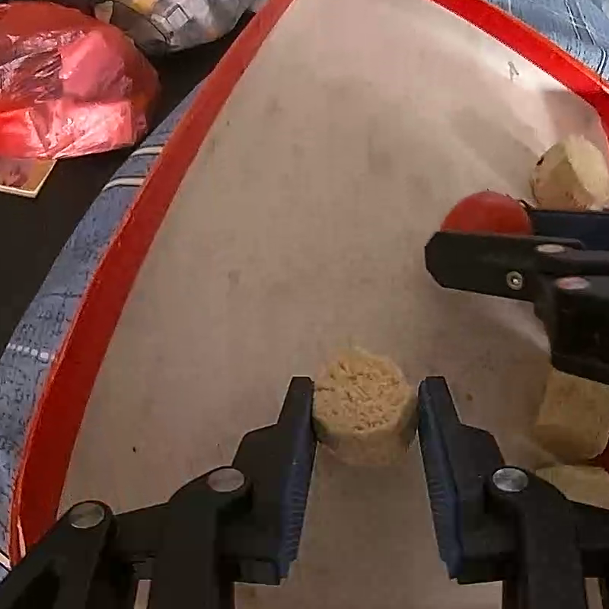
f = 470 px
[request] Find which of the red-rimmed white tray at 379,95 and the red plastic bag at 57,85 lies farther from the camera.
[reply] the red plastic bag
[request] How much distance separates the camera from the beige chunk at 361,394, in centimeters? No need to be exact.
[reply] 11 centimeters
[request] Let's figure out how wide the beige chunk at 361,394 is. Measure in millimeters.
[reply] 24 millimeters
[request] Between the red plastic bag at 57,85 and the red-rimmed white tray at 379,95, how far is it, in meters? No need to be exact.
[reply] 0.44 meters
